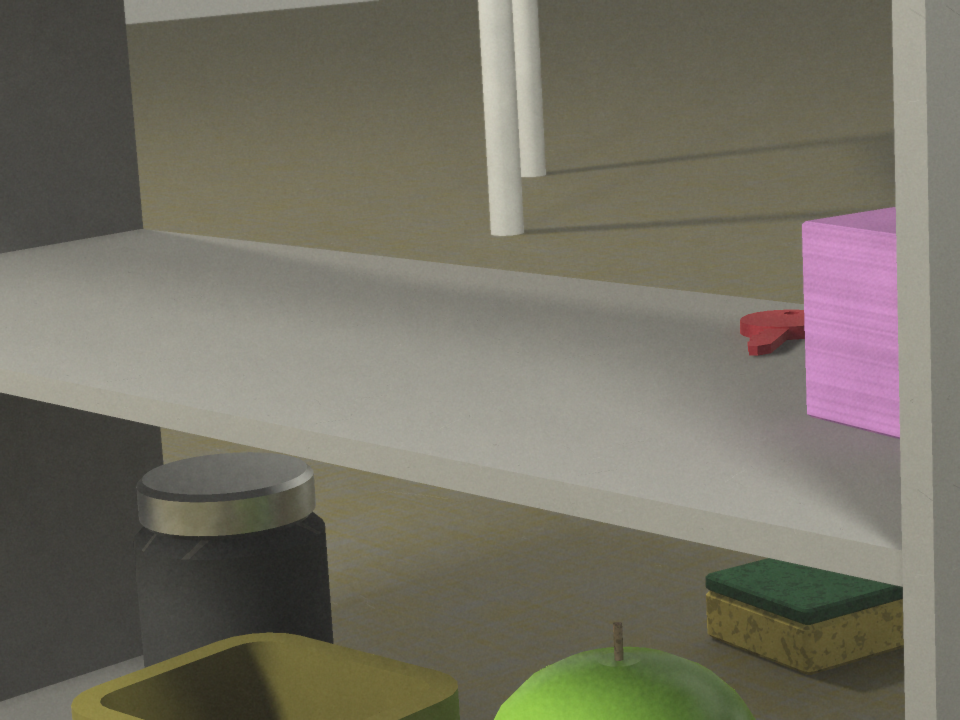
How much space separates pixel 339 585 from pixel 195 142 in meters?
1.873

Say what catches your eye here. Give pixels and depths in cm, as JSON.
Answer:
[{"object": "key", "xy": [771, 329], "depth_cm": 59.1}]

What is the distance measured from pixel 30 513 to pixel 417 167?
63.22 inches

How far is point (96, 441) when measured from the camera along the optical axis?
2.805 feet

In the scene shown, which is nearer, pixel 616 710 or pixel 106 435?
pixel 616 710

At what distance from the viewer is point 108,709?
639 mm

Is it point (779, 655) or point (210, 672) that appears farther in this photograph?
point (779, 655)

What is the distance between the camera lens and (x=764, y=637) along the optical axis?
2.797 feet

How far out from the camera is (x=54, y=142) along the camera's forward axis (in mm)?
828

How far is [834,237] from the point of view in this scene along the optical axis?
1.608ft

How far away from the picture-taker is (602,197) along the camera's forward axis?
2.115 m

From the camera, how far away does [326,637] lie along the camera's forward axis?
29.44 inches

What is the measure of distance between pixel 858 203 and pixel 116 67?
1235mm

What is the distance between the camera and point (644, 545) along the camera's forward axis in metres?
1.011

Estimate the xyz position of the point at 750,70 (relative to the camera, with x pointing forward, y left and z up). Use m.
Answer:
(3.356, -0.395, 0.423)

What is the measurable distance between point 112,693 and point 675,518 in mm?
261

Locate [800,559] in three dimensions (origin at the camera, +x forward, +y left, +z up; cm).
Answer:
(42.3, -5.9, -3.7)

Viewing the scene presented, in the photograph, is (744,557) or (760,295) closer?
(744,557)
